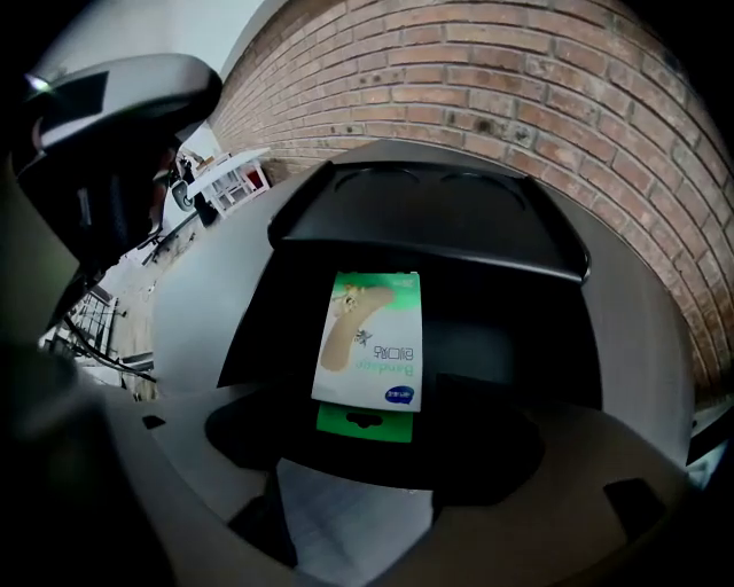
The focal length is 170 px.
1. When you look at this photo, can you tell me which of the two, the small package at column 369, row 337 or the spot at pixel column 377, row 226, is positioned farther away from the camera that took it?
The spot at pixel column 377, row 226.
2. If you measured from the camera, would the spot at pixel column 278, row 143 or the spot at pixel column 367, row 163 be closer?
The spot at pixel column 367, row 163.
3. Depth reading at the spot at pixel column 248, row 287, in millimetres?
About 181 mm.
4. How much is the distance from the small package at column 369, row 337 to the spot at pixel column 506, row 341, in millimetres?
About 131 mm.
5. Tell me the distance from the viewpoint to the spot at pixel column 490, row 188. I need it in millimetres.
About 133 mm.
